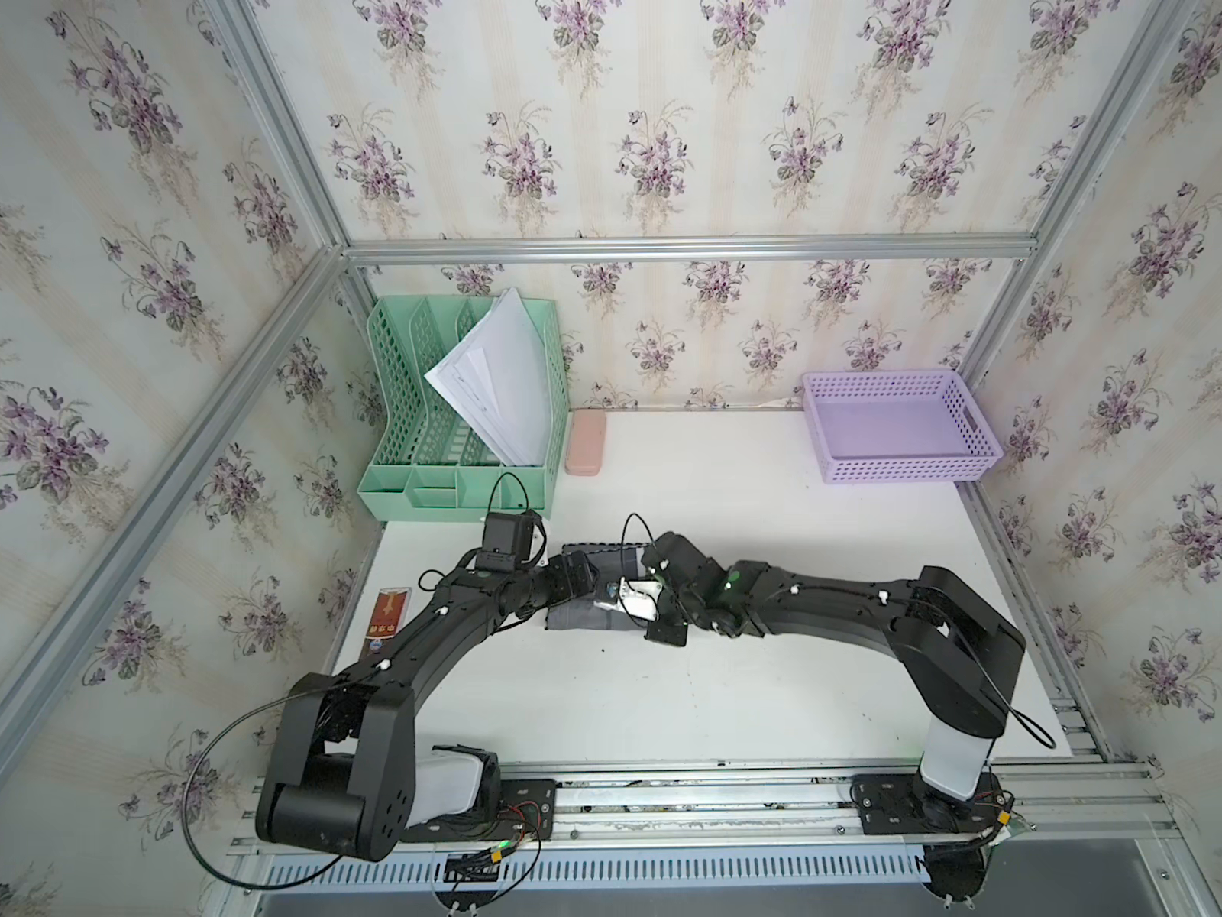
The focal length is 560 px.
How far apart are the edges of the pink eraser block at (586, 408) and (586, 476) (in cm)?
17.9
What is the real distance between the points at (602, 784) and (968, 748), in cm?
48.0
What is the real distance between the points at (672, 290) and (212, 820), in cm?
103.5
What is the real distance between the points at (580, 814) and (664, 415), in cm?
76.3
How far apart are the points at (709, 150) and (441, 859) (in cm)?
107.5
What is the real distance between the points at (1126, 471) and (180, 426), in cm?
128.0
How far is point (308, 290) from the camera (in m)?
0.848
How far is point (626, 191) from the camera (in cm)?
92.5
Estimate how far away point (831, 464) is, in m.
1.055
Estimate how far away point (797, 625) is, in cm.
58.7
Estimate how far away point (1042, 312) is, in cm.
99.6
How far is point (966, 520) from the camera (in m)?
1.059
